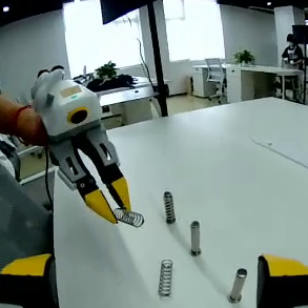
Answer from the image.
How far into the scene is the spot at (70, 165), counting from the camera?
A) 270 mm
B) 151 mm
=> A
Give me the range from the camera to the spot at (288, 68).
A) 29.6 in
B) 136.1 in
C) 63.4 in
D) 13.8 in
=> B
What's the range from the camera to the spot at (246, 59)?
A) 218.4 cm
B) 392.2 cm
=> B
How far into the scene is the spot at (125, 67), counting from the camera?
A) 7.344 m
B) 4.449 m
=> B
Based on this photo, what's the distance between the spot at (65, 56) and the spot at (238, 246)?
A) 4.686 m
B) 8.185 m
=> A
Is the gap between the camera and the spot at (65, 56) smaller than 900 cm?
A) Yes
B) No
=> A
